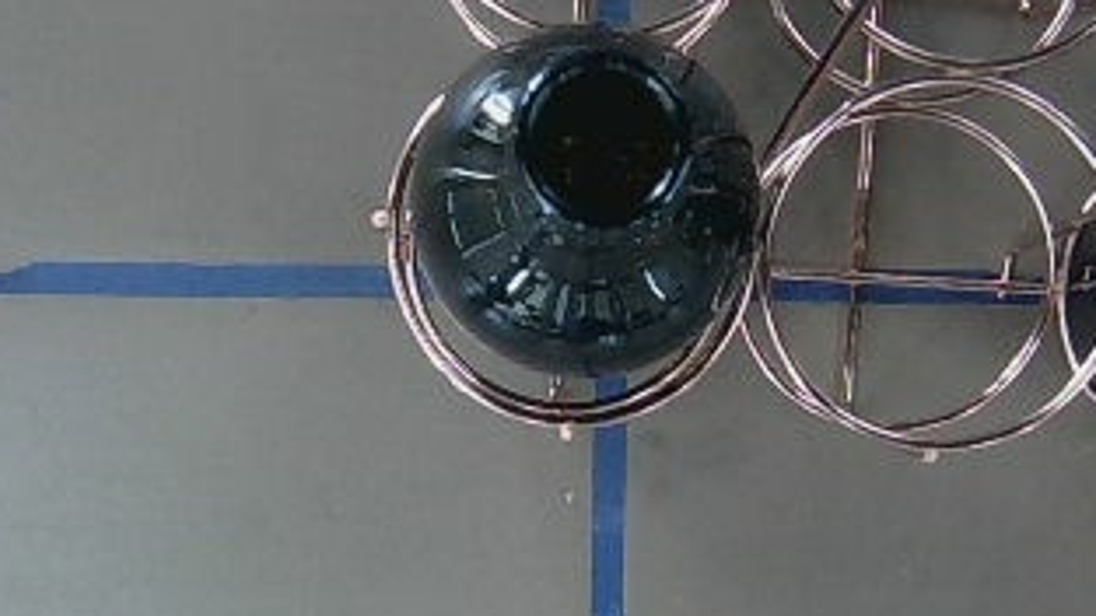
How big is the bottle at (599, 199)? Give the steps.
Real size: about 7.1 cm
Opposite edges: (407, 199), (758, 199)
Apparent size = 758 - 407 = 351 px
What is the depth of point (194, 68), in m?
0.478
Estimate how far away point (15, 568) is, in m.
0.493
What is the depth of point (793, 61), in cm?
48.2
